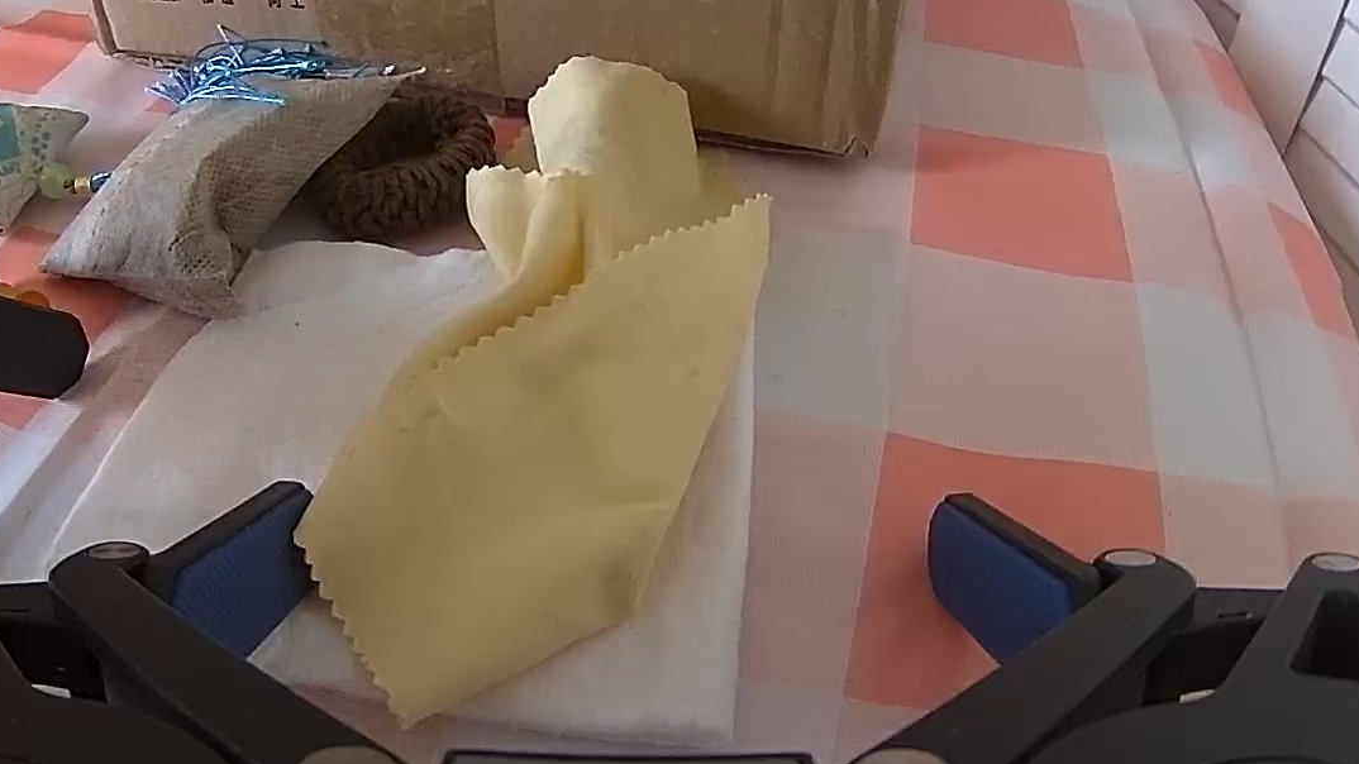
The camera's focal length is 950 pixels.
<question>Verify: width of the yellow cloth > 2 cm? Return a boolean.</question>
<answer>true</answer>
<question>What distance is the brown scrunchie from the camera at (cm)? Round it.</question>
<answer>21 cm</answer>
